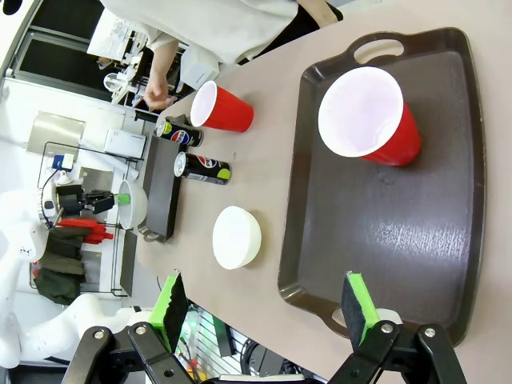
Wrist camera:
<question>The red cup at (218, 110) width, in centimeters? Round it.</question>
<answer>Just about 8 centimeters.</answer>
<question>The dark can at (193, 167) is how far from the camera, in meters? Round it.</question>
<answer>That's 0.57 meters.</answer>
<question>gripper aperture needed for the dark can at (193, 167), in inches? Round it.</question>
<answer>Roughly 2 inches.</answer>
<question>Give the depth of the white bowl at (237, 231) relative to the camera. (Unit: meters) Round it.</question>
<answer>0.51 meters or so.</answer>
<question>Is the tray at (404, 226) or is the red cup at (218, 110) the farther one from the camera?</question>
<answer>The red cup is the more distant one.</answer>
